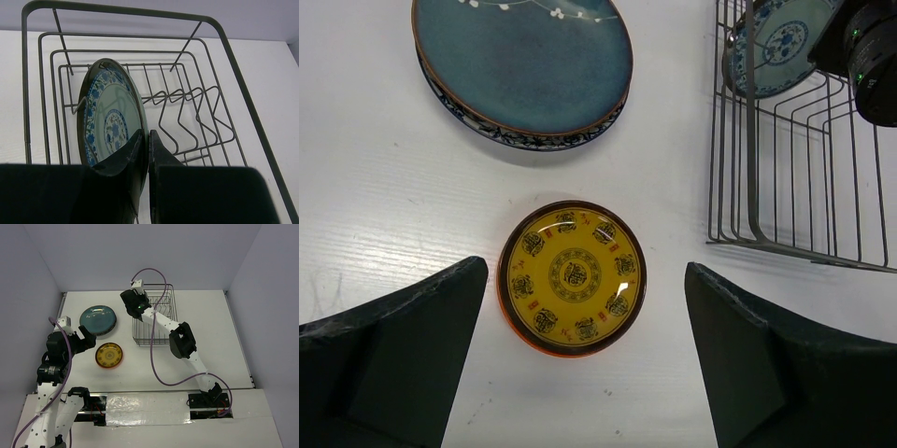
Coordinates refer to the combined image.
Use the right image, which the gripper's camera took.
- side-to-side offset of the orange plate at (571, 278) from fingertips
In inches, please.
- It's 0.8 in to the left.
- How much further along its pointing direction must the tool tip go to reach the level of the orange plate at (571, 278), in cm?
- Estimated 11.2 cm.
